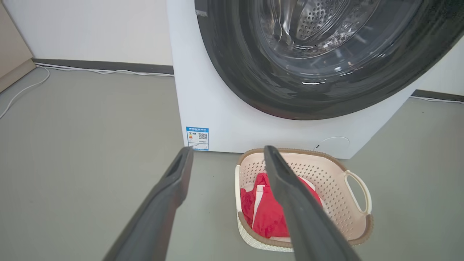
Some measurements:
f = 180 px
proximity winner the blue-bordered label at (197, 133) vs the big white washing machine at (298, 70) = the big white washing machine
gripper opening for the blue-bordered label at (197, 133) = 0.071 metres
Distance (the big white washing machine at (298, 70), the laundry basket at (314, 165)) = 0.279 metres
